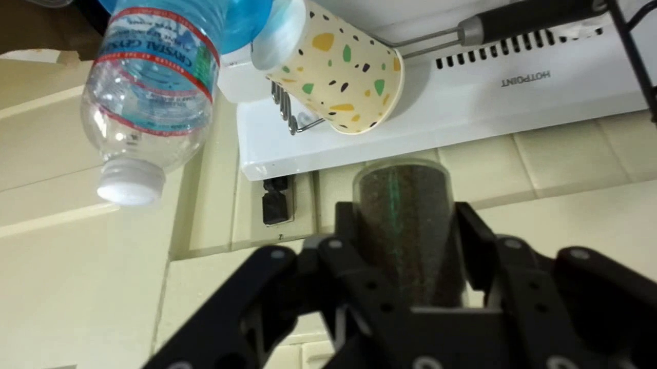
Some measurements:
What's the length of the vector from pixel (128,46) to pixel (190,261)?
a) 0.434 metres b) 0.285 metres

b

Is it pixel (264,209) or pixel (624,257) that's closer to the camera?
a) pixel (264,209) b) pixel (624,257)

b

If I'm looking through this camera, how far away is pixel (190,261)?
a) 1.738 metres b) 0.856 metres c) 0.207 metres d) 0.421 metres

d

